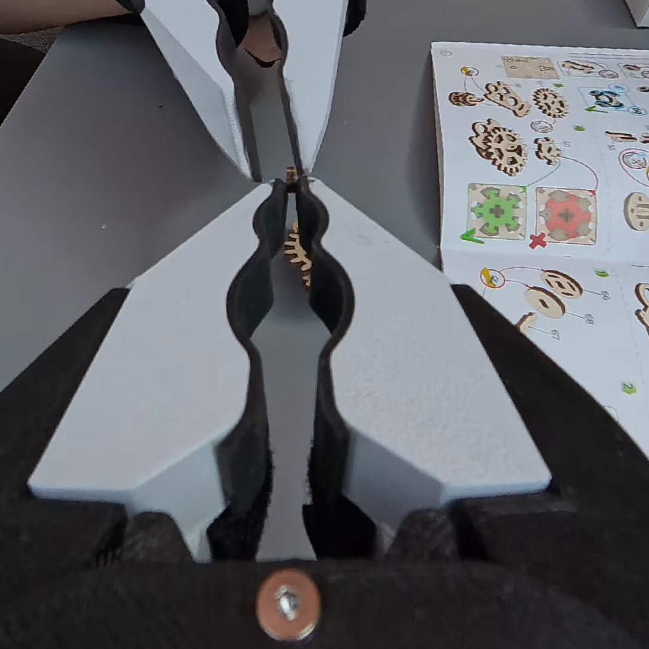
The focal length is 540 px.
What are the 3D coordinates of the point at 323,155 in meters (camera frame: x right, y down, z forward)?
(-0.001, -0.089, 0.267)

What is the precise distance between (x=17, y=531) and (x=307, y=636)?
0.112ft

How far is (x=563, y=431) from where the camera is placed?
0.249ft

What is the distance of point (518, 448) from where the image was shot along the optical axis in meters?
0.074

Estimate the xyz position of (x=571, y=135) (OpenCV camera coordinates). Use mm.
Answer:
(117, -92, 250)

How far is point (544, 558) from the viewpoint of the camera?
64 millimetres

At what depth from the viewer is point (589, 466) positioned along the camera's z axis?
2.84 inches

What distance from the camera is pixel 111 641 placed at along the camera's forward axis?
0.053 metres

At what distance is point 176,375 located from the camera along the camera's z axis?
8.0 cm

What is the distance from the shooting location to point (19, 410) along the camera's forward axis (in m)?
0.075

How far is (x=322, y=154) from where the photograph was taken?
0.268 metres

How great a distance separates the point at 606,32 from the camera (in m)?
0.311

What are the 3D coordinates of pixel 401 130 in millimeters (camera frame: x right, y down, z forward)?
(41, -105, 275)
